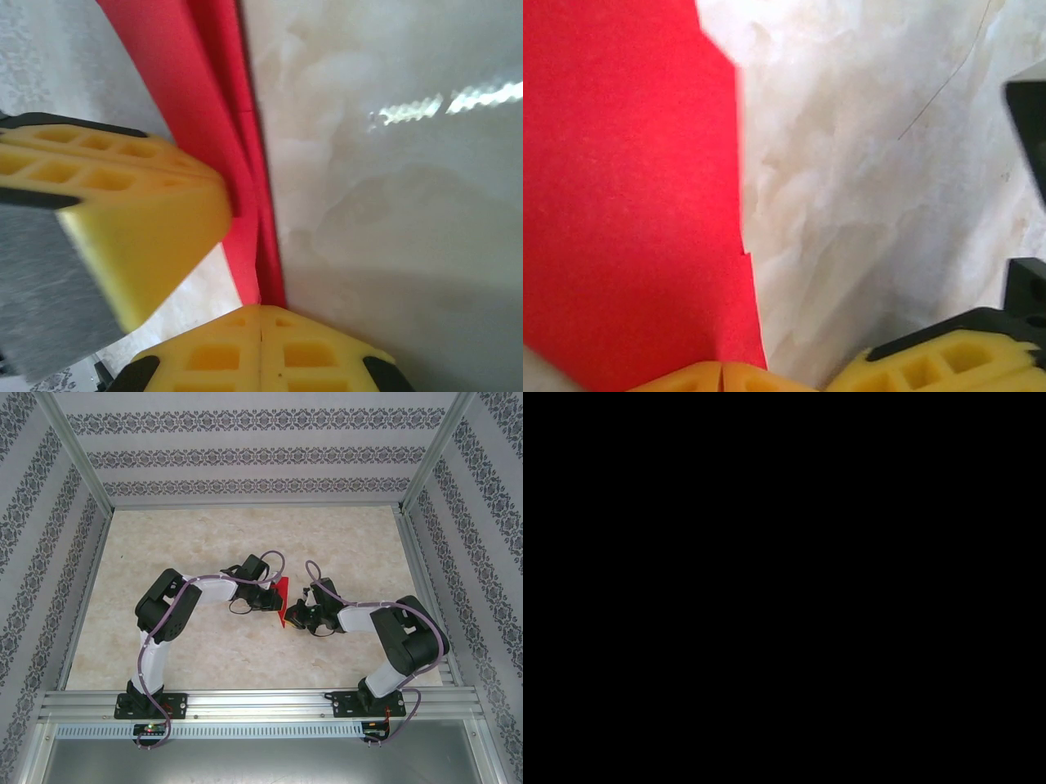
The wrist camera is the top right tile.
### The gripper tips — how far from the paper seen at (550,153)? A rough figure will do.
Around 6 cm, I'd say.

